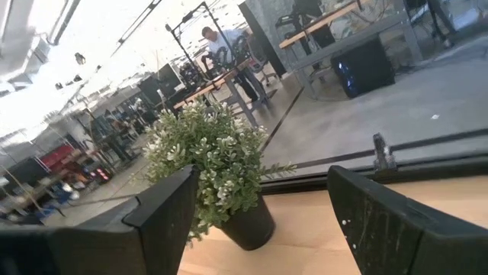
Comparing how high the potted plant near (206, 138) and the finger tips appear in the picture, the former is higher.
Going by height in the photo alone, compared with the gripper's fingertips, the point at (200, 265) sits lower.
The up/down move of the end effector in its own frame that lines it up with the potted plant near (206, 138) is 47 millimeters down.
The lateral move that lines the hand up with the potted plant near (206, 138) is 54 millimeters to the left.
